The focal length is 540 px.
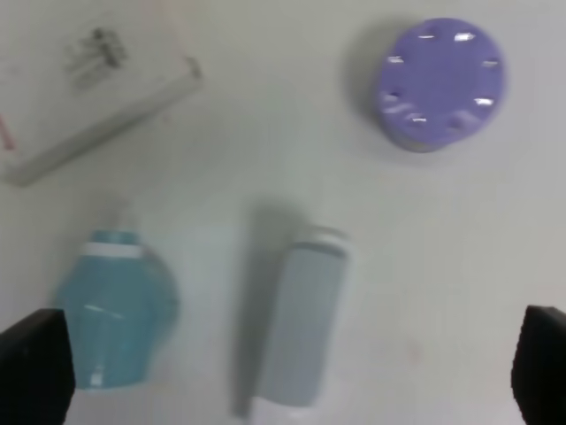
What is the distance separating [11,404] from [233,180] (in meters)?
0.277

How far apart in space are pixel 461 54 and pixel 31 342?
271 millimetres

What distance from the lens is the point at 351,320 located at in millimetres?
351

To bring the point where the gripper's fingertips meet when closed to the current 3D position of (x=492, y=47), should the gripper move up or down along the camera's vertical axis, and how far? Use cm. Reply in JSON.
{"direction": "up", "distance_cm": 12.1}

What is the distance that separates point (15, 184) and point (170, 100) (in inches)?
4.75

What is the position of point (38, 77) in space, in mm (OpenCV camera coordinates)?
(-159, -87, 350)

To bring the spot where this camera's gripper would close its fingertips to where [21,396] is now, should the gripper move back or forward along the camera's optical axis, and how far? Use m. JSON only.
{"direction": "back", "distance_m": 0.023}

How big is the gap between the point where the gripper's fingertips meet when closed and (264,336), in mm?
240

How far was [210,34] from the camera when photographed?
14.74 inches

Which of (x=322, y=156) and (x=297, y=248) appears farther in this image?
(x=322, y=156)

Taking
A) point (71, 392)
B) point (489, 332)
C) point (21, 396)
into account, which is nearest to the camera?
point (21, 396)

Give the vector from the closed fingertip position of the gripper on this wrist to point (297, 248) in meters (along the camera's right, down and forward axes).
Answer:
(0.004, -0.012, 0.160)

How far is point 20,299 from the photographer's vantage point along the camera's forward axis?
0.370m

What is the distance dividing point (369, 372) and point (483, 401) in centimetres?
7.2

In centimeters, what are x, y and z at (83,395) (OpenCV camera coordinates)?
(-13.4, 12.1, 36.1)

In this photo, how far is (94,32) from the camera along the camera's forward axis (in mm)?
350

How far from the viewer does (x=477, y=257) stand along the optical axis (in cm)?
34.8

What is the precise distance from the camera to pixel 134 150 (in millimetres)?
372

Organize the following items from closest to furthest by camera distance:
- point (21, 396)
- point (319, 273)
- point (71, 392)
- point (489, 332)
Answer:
point (21, 396) → point (71, 392) → point (319, 273) → point (489, 332)

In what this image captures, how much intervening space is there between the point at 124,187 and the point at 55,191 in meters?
0.048

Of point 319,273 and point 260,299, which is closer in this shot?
point 319,273

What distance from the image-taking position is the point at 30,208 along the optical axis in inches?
14.73

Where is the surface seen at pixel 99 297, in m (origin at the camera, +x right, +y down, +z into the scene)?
(-0.098, 0.044, 0.288)

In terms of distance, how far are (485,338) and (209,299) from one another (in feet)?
0.590

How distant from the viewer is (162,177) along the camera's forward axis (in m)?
0.369

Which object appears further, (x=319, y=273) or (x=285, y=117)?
(x=285, y=117)

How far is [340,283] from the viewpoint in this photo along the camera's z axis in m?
0.280
